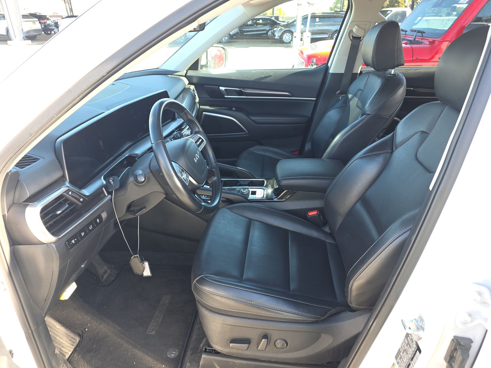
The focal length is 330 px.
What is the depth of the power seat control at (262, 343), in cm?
96.5
